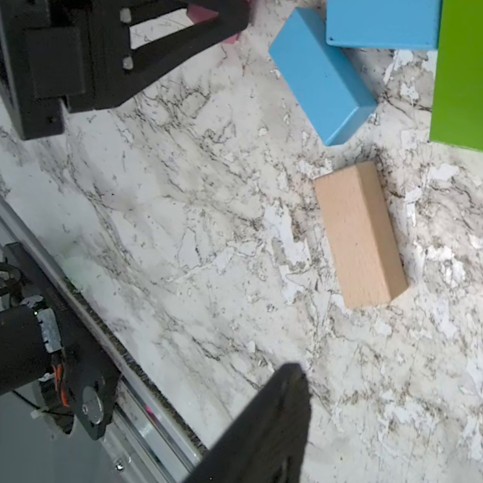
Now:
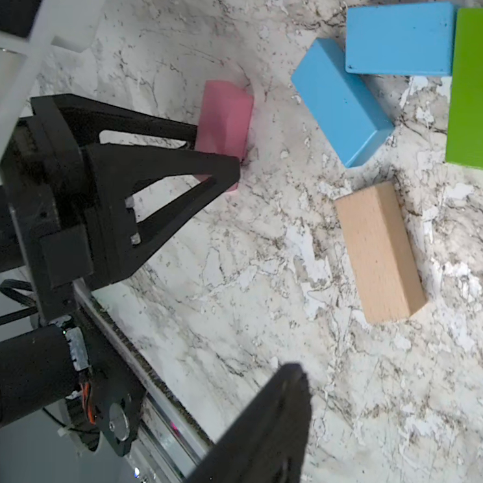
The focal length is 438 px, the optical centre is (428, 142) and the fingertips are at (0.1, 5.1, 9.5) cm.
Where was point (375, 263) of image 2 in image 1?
[355, 247]
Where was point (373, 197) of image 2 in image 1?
[354, 177]
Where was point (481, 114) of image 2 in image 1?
[467, 92]
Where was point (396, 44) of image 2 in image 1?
[380, 15]
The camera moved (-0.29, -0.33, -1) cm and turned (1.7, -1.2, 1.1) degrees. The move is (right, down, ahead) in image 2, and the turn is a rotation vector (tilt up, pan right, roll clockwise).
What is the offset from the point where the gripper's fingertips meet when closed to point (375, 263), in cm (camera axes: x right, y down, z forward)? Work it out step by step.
Match in image 1: (355, 247)
Lens distortion: small
Without the rotation = (355, 247) rotated by (-1.7, 1.2, -1.1) degrees = (366, 262)
Parallax in x = 366 - 375 = -9 px, too small to triangulate
Depth ≈ 21.1 cm
Right of the camera ≈ -2.6 cm
Down from the camera ≈ 5.5 cm
Offset = (right, down, depth) - fingertips = (-2.6, 5.5, 21.1) - (0.1, 5.1, 9.5) = (-2.7, 0.4, 11.6) cm
Would the fingertips close on that exact spot? no
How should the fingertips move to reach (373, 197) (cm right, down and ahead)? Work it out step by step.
Match in image 1: (354, 177)
Lens distortion: small
Without the rotation = (354, 177) rotated by (-1.7, 1.2, -1.1) degrees = (364, 191)
Parallax in x = 364 - 373 = -9 px, too small to triangulate
Depth ≈ 20.9 cm
Right of the camera ≈ -2.6 cm
Down from the camera ≈ 2.4 cm
Offset = (right, down, depth) - fingertips = (-2.6, 2.4, 20.9) - (0.1, 5.1, 9.5) = (-2.7, -2.7, 11.4) cm
Would the fingertips close on that exact spot? no
